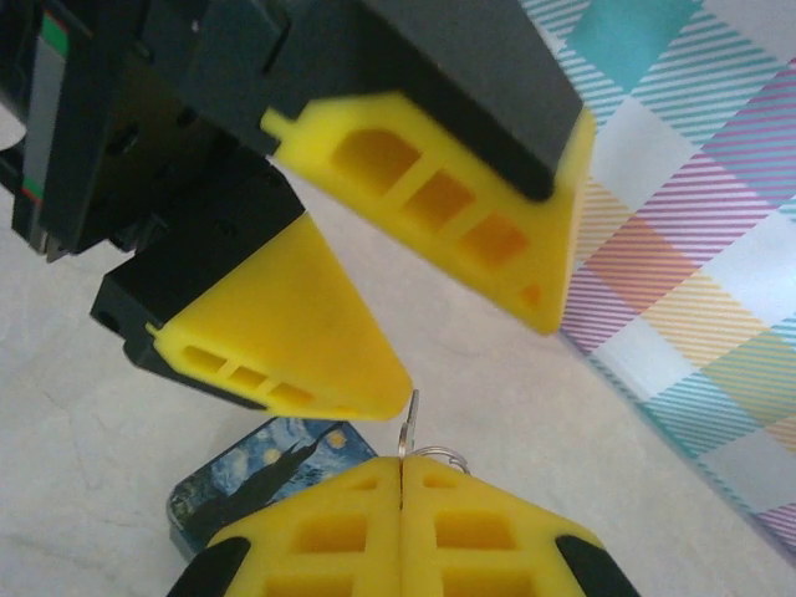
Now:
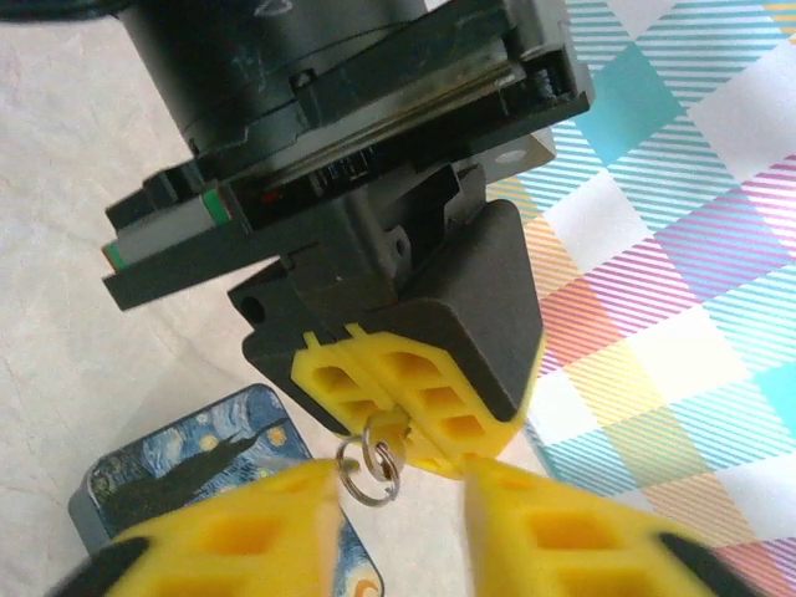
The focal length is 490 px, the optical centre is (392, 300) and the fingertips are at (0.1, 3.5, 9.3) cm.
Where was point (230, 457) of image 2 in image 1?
[294, 466]
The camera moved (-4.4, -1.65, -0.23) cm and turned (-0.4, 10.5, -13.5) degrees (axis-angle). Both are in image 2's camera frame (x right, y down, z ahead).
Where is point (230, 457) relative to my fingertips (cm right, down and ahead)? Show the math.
Match in image 1: (294, 466)
Lens distortion: small
With the camera's turn undone = (294, 466) rotated by (0.4, -10.5, 13.5) degrees = (158, 433)
Parallax in x = 158 - 230 = -72 px
Pixels from centre = 158 - 392 = -234 px
Depth = (focal length × move right - pixels from centre × move ahead) / parallax = (490 × (-4.4) - (-234) × (-0.23)) / (-72) = (-2156 - 53.82) / (-72) = -2209.82 / (-72) = 30.7 cm
Right of the camera = (x - centre x) × depth / focal length = (230 - 392) × 30.7 / 490 = -10.1 cm
Down from the camera = (y - centre y) × depth / focal length = (457 - 300) × 30.7 / 490 = 9.8 cm
Offset = (right, down, depth) - fingertips = (-10.1, 9.8, 30.7) - (0.1, 3.5, 9.3) = (-10.2, 6.3, 21.4) cm
Would closing now pinch that exact spot? no
